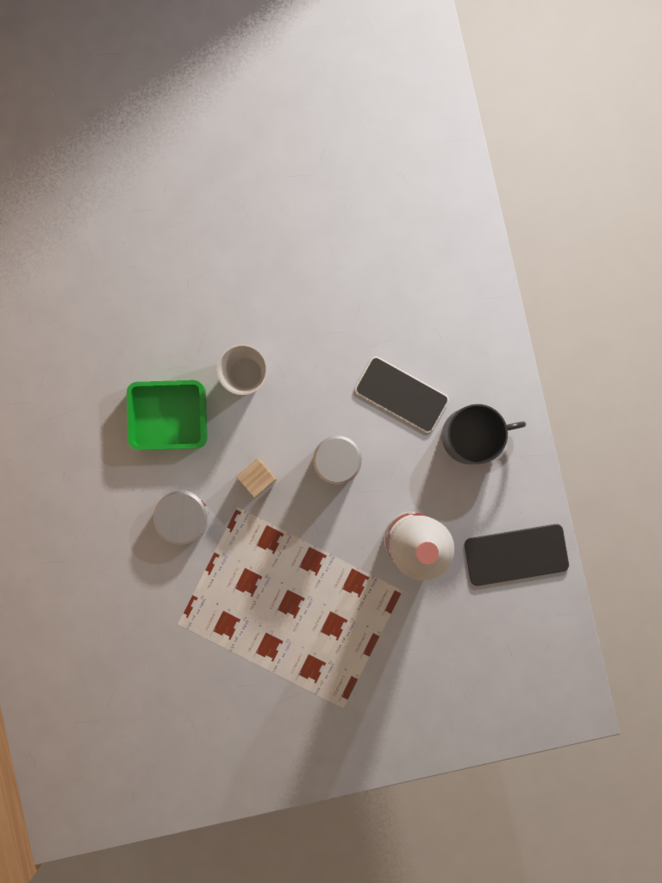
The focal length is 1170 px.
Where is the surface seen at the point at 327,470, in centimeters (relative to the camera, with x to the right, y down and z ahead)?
(-0.5, 4.4, 176.4)

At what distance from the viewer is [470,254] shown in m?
1.882

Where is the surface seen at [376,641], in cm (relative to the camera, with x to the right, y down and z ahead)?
(7.2, 31.9, 186.7)

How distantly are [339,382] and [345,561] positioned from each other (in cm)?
28.8

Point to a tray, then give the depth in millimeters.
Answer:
[166, 415], 1873 millimeters

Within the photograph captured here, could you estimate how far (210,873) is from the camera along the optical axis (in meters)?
2.491

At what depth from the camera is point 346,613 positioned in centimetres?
186.8

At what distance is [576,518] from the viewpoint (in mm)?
2509

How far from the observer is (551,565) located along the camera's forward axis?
186.2 centimetres

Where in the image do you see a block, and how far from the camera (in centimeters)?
[256, 478], 182.5 centimeters

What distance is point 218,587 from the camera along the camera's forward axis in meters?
1.869

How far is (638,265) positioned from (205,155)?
107.8cm

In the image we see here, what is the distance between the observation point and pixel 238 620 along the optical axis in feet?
6.128

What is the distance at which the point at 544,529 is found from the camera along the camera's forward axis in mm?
1864

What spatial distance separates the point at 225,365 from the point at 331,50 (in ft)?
1.779

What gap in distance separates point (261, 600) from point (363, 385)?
1.247 feet
